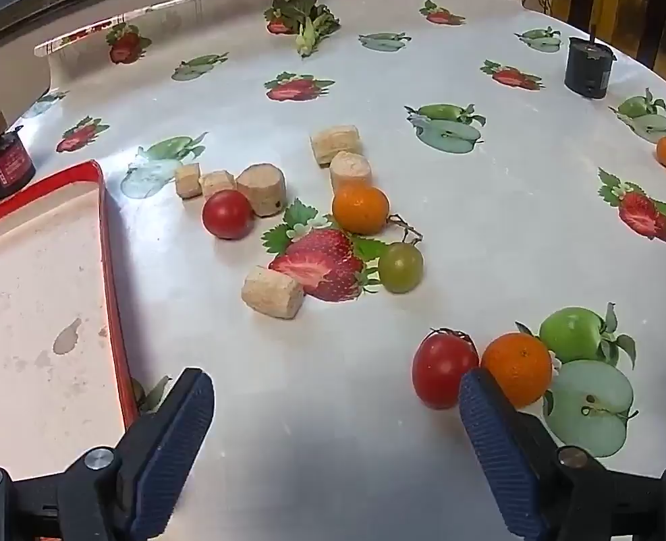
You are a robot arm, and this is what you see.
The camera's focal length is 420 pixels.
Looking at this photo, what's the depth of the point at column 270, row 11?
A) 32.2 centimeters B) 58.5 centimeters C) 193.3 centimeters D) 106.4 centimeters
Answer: B) 58.5 centimeters
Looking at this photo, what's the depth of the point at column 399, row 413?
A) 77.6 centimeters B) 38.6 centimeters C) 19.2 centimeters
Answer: C) 19.2 centimeters
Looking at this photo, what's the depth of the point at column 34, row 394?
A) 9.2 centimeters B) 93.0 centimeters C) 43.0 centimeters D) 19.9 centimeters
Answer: D) 19.9 centimeters
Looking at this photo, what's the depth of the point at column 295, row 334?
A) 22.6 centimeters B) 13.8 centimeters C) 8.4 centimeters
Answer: A) 22.6 centimeters
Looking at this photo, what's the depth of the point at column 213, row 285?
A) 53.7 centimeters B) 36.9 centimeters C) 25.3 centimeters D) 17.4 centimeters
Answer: C) 25.3 centimeters
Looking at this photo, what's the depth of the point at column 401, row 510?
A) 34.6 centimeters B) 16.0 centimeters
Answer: B) 16.0 centimeters
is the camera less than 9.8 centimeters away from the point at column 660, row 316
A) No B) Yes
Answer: A) No
